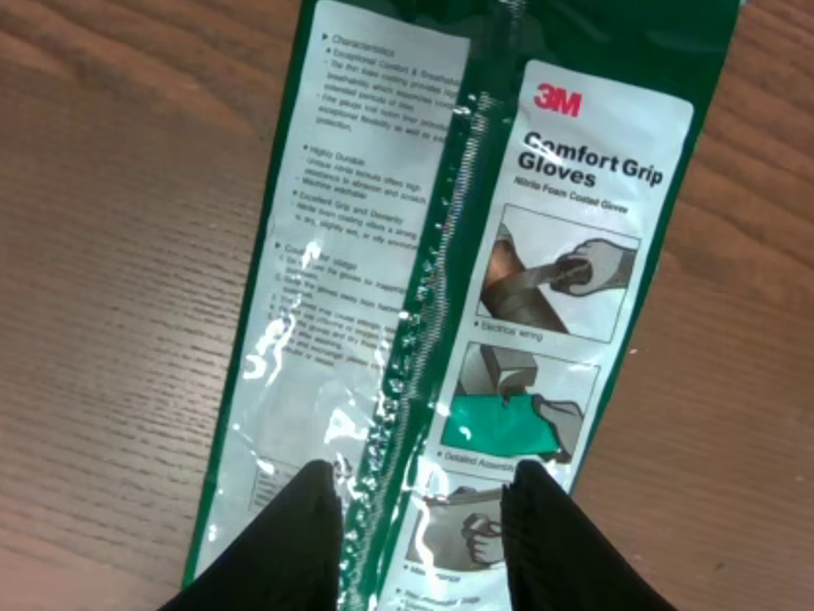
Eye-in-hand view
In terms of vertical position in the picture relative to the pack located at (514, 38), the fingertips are further down.
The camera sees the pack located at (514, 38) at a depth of 0.204 metres.
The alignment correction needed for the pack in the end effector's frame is 0.031 metres to the right and 0.049 metres up.
